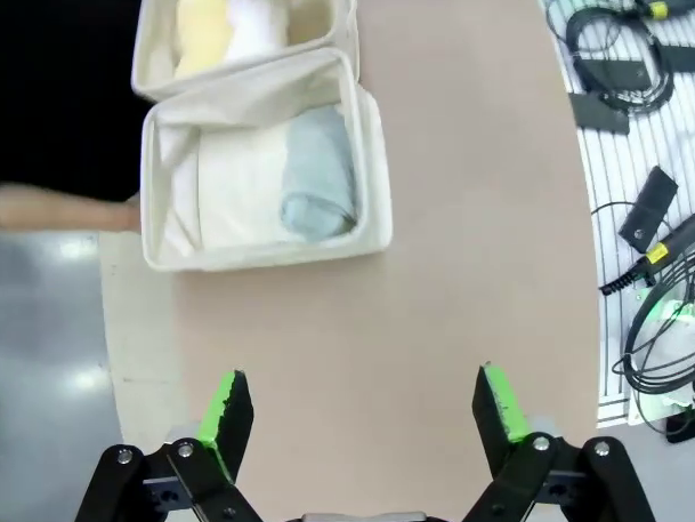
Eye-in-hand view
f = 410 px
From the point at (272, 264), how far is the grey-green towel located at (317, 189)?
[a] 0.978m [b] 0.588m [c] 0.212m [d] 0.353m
[c]
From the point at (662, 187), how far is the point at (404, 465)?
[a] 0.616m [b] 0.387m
[a]
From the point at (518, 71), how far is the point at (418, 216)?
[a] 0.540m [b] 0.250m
[b]
